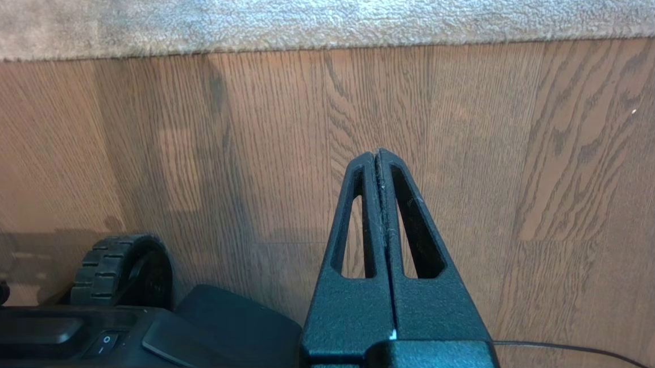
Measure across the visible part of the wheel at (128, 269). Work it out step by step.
True size ≈ 11.9 cm
Endpoints: (79, 268), (171, 271)
Apparent size = √((171 − 79)² + (271 − 268)²) = 92 px
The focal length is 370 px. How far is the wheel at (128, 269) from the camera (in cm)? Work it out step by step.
Depth = focal length × true size ÷ apparent size = 370 × 11.9 ÷ 92 = 47.9 cm
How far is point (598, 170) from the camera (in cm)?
47.0
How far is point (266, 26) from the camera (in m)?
0.411
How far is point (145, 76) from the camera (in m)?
0.450
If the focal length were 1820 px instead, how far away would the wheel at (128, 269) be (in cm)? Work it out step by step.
Depth = focal length × true size ÷ apparent size = 1820 × 11.9 ÷ 92 = 235.4 cm
